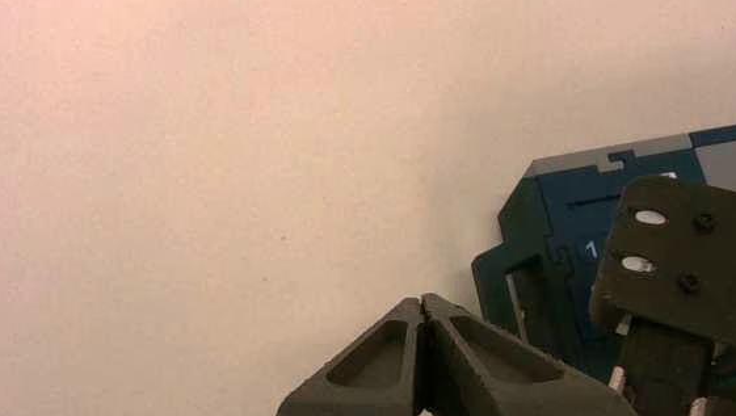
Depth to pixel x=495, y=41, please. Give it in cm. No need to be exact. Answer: 46
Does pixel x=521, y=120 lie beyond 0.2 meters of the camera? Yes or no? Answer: Yes.
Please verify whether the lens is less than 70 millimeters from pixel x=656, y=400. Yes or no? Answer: No.
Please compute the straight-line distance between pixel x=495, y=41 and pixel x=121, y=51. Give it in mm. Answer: 304
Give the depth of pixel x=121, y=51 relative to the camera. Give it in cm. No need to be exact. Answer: 47
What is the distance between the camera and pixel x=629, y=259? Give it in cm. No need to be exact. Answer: 15
